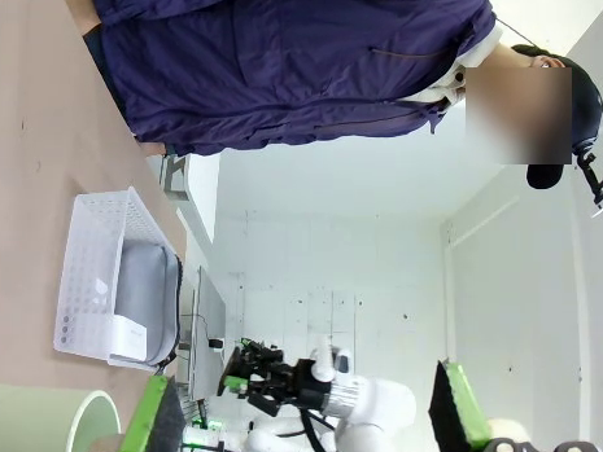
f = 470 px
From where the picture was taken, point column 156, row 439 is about 0.11 m away.
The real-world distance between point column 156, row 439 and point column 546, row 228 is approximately 2.99 m.
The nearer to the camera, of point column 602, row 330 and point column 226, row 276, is point column 602, row 330.
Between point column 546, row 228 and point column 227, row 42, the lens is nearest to point column 227, row 42.
